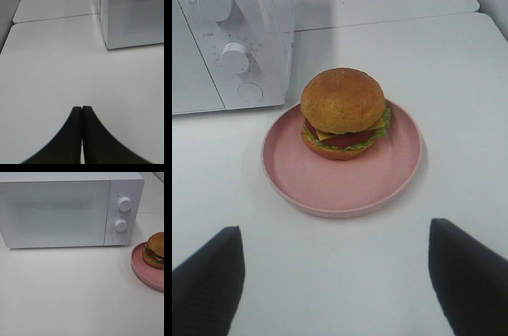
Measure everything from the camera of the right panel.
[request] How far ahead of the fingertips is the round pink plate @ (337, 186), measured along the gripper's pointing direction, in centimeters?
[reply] About 30.0 cm
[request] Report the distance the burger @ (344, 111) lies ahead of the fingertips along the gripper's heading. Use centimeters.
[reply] About 30.3 cm
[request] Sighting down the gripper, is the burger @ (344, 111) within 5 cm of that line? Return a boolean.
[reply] True
